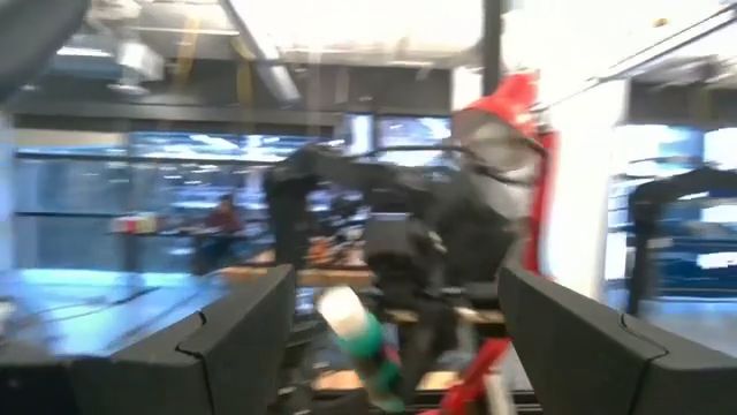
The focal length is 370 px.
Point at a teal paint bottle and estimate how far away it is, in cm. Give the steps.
Location: (354, 324)
Edge pixels: (351, 358), (384, 339)
Size in pixels = √((384 - 351)² + (358 - 339)²) = 38 px
True size ≈ 2.8 cm
Distance = focal length · true size / size in pixels = 370 · 2.8 / 38 = 27.3 cm
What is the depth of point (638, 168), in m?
4.305
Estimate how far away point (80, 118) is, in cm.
432.0
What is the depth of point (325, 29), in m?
3.782
